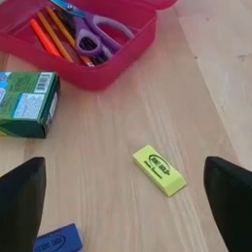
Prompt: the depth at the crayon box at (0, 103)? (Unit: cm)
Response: approximately 31.1 centimetres

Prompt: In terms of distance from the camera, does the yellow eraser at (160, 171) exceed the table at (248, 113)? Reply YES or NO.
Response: NO

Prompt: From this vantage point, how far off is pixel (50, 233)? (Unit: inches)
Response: approximately 9.7 inches

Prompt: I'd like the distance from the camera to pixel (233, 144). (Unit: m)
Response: approximately 0.300 metres

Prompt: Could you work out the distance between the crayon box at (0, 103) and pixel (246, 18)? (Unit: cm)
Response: approximately 33.1 centimetres

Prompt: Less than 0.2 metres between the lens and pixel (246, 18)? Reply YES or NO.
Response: NO

